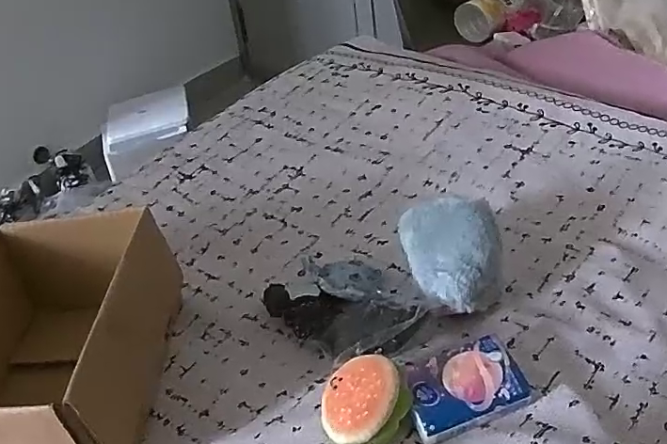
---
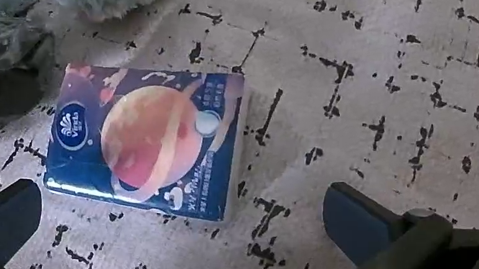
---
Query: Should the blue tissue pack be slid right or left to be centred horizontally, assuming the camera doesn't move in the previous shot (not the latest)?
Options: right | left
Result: left
